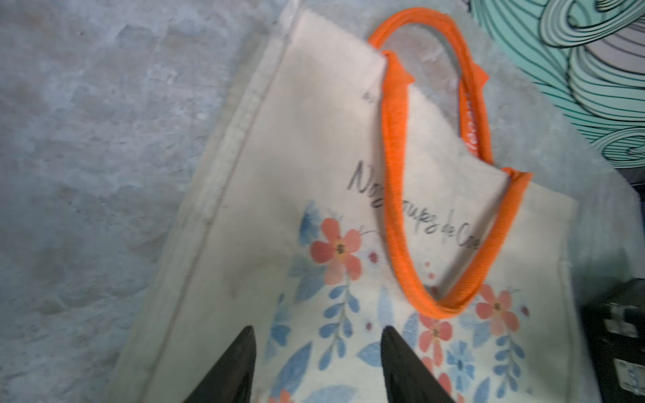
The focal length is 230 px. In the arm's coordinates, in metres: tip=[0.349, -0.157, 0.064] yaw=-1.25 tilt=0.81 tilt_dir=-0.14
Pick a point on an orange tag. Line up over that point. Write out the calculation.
Orange tag: pixel (469, 128)
Spot straight below the gripper: (287, 311)
Offset right in the image ≈ 0.212 m
Offset up in the image ≈ 0.167 m
Image right, in the arm's axes = (cos(yaw), sin(yaw)) = (cos(-1.25), sin(-1.25)) = (0.315, -0.949)
Image up, in the arm's axes = (-sin(yaw), cos(yaw)) = (0.949, 0.315)
Move = offset right × image right + offset up × image up = 0.212 × (0.315, -0.949) + 0.167 × (0.949, 0.315) = (0.225, -0.149) m
Goal = tip + move = (0.349, -0.157) + (0.225, -0.149) = (0.574, -0.306) m
Length of the move = √(0.225² + (-0.149)²) = 0.270 m
Lined up before moving (within 0.02 m)? 0.270 ≥ 0.02, so no
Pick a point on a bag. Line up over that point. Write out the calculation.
Bag: pixel (294, 273)
Spot straight below the gripper: (287, 311)
Offset right in the image ≈ 0.003 m
Offset up in the image ≈ 0.021 m
Image right, in the arm's axes = (cos(yaw), sin(yaw)) = (cos(-1.25), sin(-1.25)) = (0.315, -0.949)
Image up, in the arm's axes = (-sin(yaw), cos(yaw)) = (0.949, 0.315)
Move = offset right × image right + offset up × image up = 0.003 × (0.315, -0.949) + 0.021 × (0.949, 0.315) = (0.021, 0.004) m
Goal = tip + move = (0.349, -0.157) + (0.021, 0.004) = (0.370, -0.153) m
Length of the move = √(0.021² + 0.004²) = 0.021 m
Lined up before moving (within 0.02 m)? 0.021 ≥ 0.02, so no
